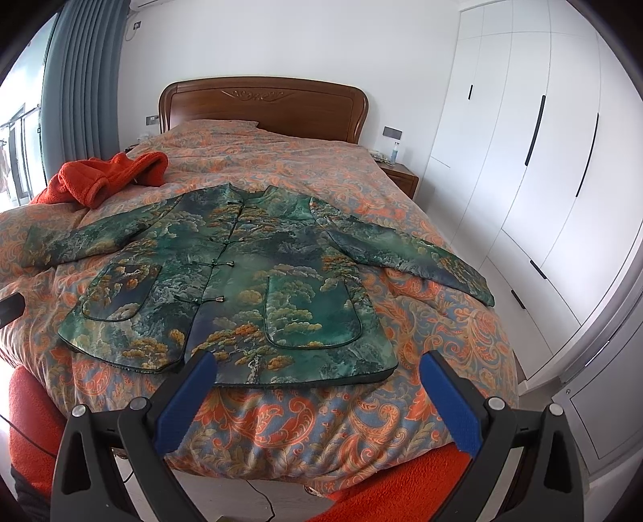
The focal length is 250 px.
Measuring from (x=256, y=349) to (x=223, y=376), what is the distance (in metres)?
0.057

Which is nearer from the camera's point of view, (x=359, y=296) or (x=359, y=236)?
(x=359, y=296)

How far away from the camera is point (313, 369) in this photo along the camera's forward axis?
28.1cm

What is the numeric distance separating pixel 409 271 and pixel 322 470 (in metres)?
0.388

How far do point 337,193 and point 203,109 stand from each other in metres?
1.777

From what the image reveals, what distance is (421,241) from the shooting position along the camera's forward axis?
0.513 meters

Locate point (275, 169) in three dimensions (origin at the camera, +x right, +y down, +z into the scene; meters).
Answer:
(-0.157, -0.404, 0.866)

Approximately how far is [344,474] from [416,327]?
0.258m

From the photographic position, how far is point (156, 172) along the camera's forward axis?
0.772m

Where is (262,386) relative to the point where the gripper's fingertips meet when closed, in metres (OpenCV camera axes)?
(-0.063, 0.090, 0.128)

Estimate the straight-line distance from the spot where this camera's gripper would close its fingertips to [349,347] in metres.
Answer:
0.196

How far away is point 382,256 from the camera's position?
18.89 inches

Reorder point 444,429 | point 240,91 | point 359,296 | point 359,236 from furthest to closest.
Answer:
point 240,91, point 359,236, point 359,296, point 444,429

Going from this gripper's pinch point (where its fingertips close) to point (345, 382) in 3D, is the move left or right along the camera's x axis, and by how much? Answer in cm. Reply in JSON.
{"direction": "right", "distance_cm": 3.4}

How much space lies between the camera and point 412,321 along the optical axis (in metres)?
0.395

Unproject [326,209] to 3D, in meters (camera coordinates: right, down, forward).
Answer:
(0.023, -0.167, 0.602)

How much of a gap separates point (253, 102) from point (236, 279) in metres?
1.893

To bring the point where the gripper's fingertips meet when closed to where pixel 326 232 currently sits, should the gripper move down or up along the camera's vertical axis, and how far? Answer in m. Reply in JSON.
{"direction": "up", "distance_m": 0.128}

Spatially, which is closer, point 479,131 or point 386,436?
point 386,436

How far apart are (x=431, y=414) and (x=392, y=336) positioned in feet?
0.465

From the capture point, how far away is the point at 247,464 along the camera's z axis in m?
0.228

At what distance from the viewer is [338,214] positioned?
58.9cm

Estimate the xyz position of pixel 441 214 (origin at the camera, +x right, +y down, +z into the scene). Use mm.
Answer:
(981, -487, 1734)

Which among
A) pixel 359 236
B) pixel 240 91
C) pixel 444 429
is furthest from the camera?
pixel 240 91

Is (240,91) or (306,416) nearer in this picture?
(306,416)

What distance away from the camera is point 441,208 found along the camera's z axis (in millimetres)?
1728

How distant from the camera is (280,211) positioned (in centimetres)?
63.0
